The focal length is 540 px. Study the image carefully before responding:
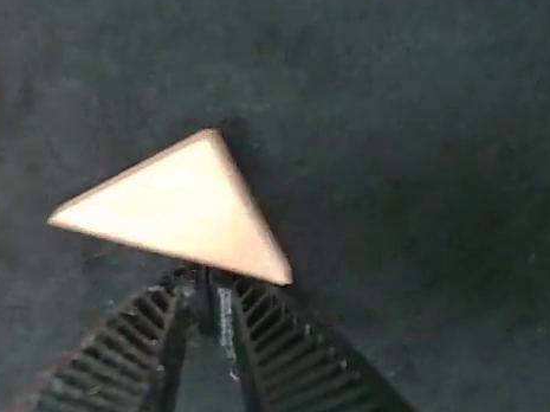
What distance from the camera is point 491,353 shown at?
0.13 metres

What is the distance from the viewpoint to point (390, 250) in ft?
0.37

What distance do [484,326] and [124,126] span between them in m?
0.09

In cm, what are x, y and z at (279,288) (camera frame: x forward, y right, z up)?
(11.6, 0.1, -1.8)

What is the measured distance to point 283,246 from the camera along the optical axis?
0.11m

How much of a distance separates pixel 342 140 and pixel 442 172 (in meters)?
0.02

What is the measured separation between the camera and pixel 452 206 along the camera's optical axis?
0.11 meters

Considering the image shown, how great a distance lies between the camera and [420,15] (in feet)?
0.31

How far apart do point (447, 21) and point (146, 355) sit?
7.8cm

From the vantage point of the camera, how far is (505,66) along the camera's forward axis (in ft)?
0.32

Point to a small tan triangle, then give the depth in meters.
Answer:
(175, 208), 0.105 meters

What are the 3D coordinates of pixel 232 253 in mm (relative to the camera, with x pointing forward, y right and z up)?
(111, -9, -10)

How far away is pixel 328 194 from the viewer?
0.11 meters

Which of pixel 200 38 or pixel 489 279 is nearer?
pixel 200 38

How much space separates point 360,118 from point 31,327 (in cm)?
8.7

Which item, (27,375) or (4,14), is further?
(27,375)

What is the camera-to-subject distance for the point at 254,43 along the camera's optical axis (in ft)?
0.31
